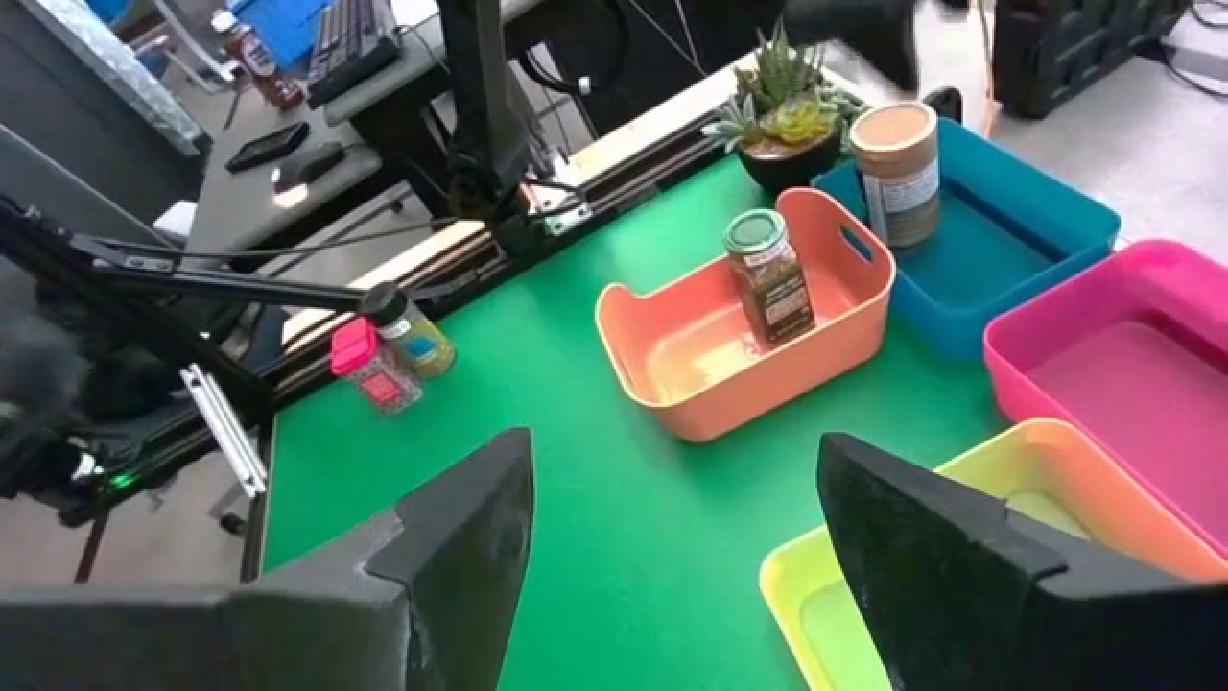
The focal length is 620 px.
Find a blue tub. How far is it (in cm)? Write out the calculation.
Position in the image: (1025, 233)
Opposite edges: (935, 347), (1035, 168)
Apparent span = √((1035 − 935)² + (347 − 168)²) = 205 px
Actual span ≈ 15.4 cm
Depth = focal length × actual span ÷ apparent span = 620 × 15.4 ÷ 205 = 46.6 cm
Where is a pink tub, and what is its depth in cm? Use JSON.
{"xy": [1106, 354], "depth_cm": 40.5}
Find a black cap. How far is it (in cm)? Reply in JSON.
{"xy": [386, 304], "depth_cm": 58.5}
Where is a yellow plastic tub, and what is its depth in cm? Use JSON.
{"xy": [1039, 467], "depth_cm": 35.2}
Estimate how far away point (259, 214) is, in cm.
96.7
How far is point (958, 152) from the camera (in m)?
0.52
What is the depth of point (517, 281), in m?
0.71
